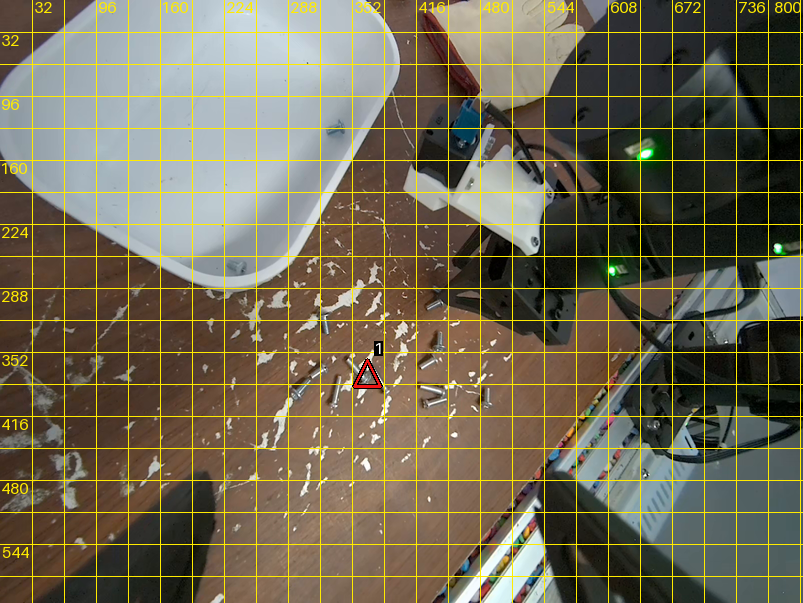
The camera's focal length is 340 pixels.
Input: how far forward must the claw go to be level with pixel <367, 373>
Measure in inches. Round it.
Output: 6 inches
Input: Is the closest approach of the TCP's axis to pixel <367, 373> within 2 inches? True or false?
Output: false
